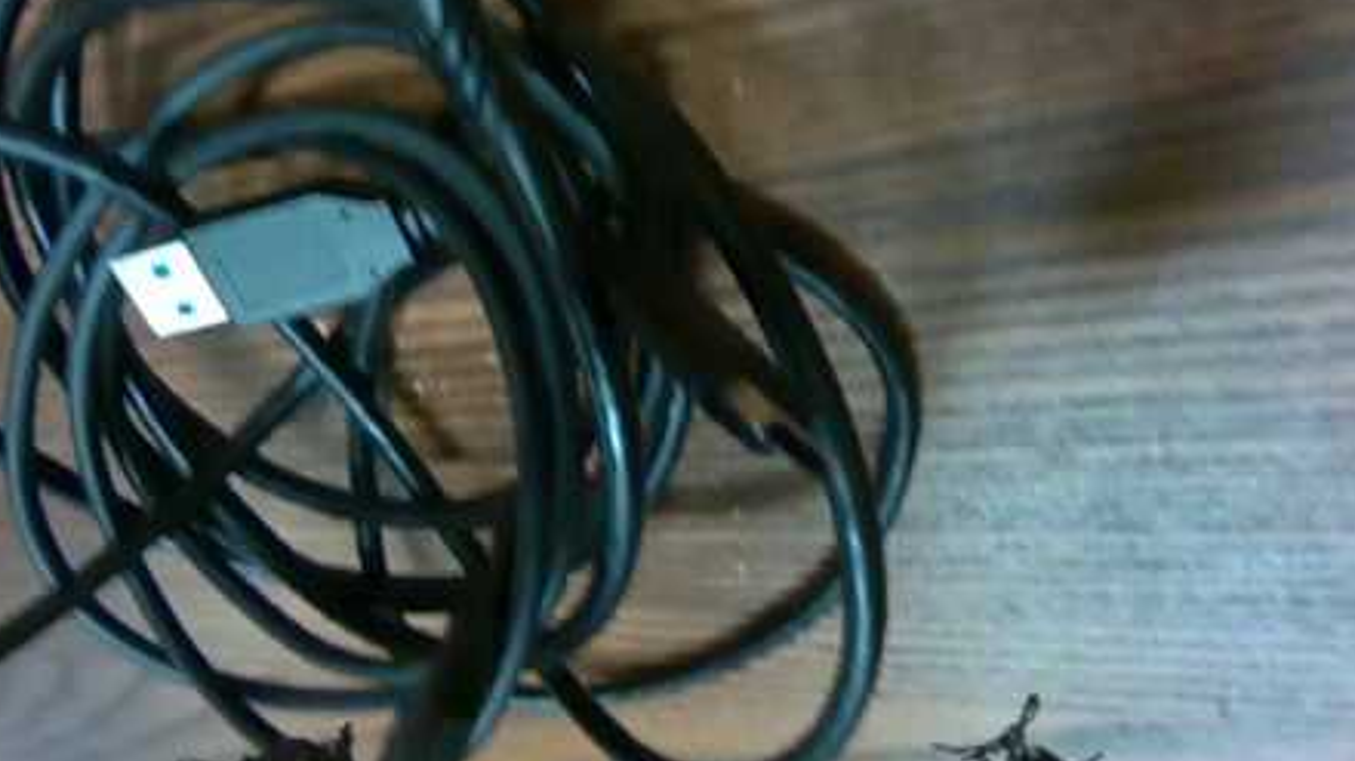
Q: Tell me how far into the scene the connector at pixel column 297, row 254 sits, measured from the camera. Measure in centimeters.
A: 13
